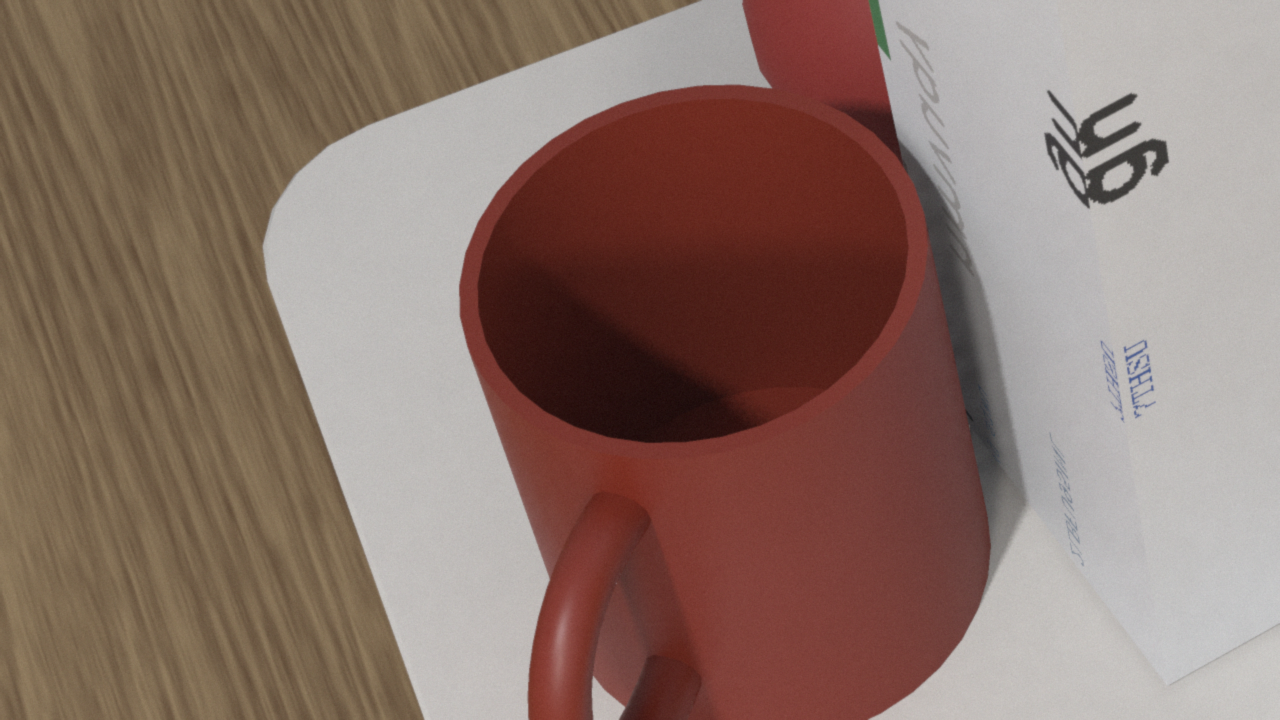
### Report the depth value at the spot at pixel 153,562. In centimeters, please. Roughly is fine. Just the number.
116

### What's the extra depth of the spot at pixel 376,425 beyond the spot at pixel 1241,300 (centimeters)? Roughly is fine. Just the number.
13

### Looking at this photo, what's the depth of the spot at pixel 613,123 (centimeters)? Roughly is fine. Just the number.
69

### distance camera the spot at pixel 850,633
In centimeters, please. Roughly is fine. Just the number.
69

### Which one is deeper in the image, the spot at pixel 631,177 or the spot at pixel 656,2?
spot at pixel 656,2

